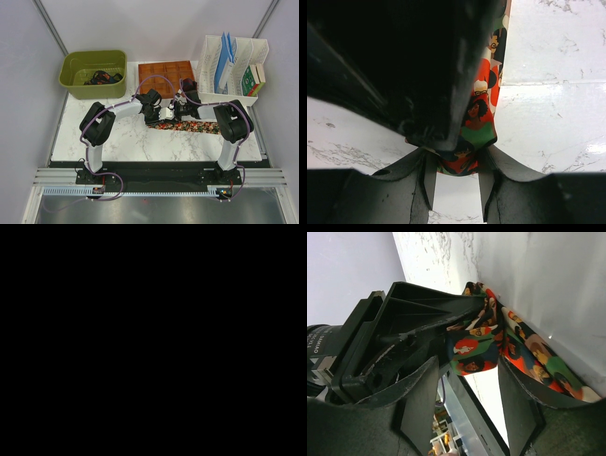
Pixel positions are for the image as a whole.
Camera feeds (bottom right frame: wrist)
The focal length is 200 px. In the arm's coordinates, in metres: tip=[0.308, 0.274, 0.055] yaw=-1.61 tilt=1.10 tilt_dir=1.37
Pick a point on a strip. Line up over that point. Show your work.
Strip: pixel (539, 363)
Going straight down, the gripper lands at: (509, 344)
Offset right in the picture ≈ 0.030 m
Offset up in the picture ≈ 0.006 m (measured in the arm's xy plane; from this camera angle, the point appears below the landing spot)
Picture right, in the arm's axes = (cos(yaw), sin(yaw)) = (cos(-1.61), sin(-1.61)) = (-0.039, -0.999)
Picture up, in the arm's axes = (-sin(yaw), cos(yaw)) = (0.999, -0.039)
Move = offset right × picture right + offset up × picture up = 0.030 × (-0.039, -0.999) + 0.006 × (0.999, -0.039) = (0.005, -0.030) m
New position = tip + move = (0.308, 0.274) + (0.005, -0.030) = (0.313, 0.244) m
Distance to move = √(0.005² + (-0.030)²) = 0.030 m
Lined up before the move (within 0.02 m)? 0.030 ≥ 0.02, so no
